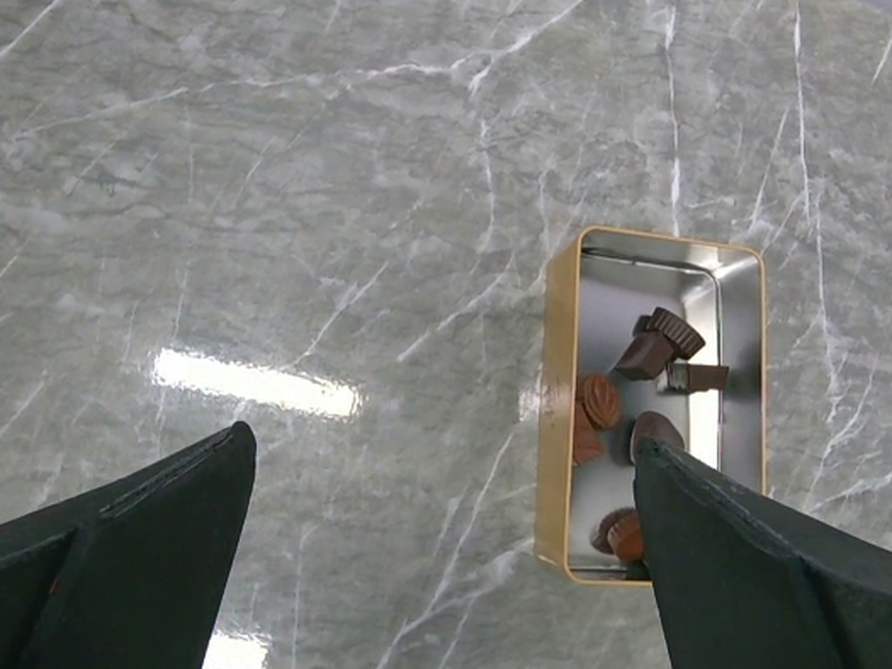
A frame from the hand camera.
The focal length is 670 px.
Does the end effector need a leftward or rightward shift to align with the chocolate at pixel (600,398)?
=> right
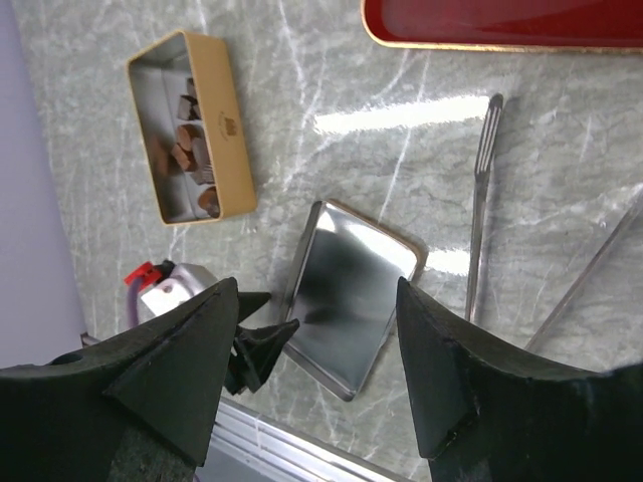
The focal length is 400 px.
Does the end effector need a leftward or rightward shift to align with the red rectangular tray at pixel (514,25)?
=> right
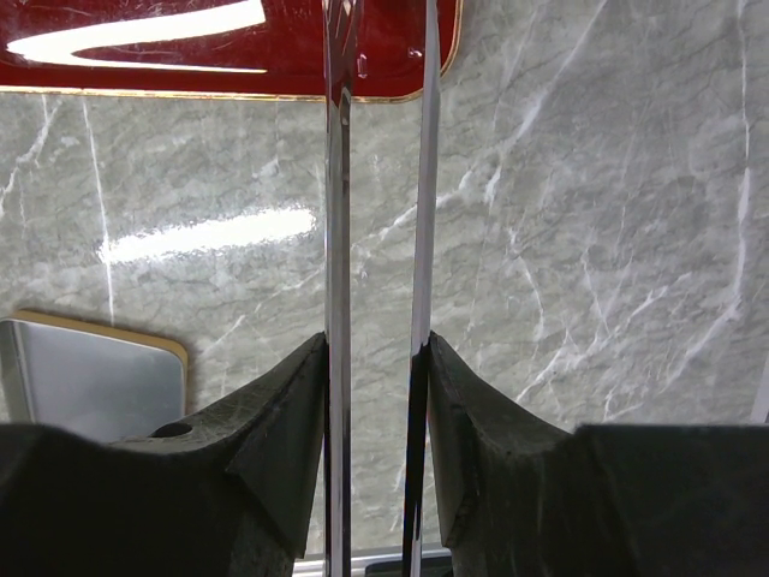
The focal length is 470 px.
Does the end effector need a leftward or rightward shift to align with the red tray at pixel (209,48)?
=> left
